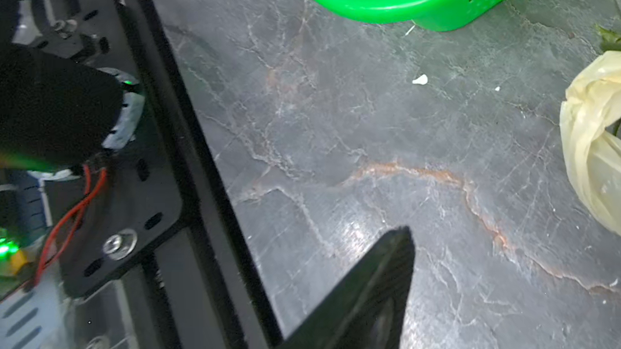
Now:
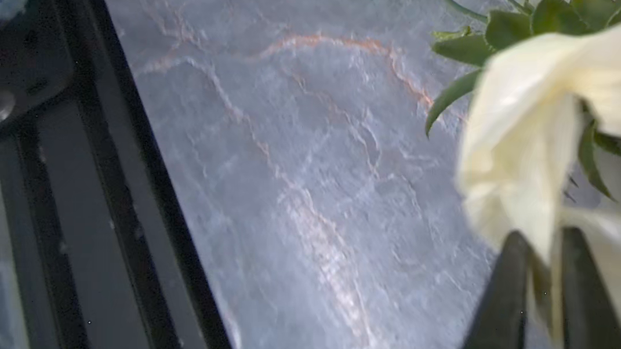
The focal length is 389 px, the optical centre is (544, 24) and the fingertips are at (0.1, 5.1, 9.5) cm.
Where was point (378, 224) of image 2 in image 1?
out of view
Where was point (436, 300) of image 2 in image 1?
out of view
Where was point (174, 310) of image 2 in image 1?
out of view
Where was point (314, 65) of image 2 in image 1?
[393, 196]
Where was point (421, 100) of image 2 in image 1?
[496, 238]
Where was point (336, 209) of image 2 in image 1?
out of view
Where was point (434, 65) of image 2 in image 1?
[505, 200]
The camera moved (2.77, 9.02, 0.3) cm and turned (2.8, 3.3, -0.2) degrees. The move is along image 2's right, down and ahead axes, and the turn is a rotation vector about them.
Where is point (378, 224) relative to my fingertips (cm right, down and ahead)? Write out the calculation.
In image 1: out of view, so can't triangulate
Estimated depth ≈ 19.2 cm
Right of the camera ≈ -8.2 cm
Down from the camera ≈ 9.2 cm
Offset = (right, down, depth) - fingertips = (-8.2, 9.2, 19.2) - (0.1, 5.1, 9.5) = (-8.3, 4.1, 9.7) cm
Between the fingers? no
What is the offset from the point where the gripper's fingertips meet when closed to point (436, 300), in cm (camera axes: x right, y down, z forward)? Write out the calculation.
In image 1: out of view, so can't triangulate
Estimated depth ≈ 17.7 cm
Right of the camera ≈ -4.9 cm
Down from the camera ≈ 11.7 cm
Offset = (right, down, depth) - fingertips = (-4.9, 11.7, 17.7) - (0.1, 5.1, 9.5) = (-5.0, 6.6, 8.2) cm
Between the fingers? no
